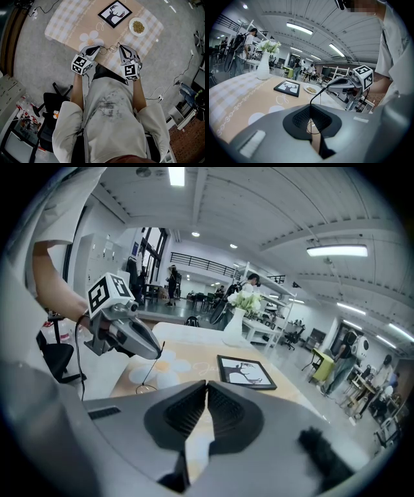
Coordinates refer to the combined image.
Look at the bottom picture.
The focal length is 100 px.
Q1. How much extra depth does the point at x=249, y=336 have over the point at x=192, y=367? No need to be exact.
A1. roughly 125cm

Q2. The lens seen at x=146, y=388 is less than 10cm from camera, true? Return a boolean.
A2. false

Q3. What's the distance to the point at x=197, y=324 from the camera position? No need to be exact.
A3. roughly 249cm

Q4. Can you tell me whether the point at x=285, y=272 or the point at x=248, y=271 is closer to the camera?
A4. the point at x=248, y=271

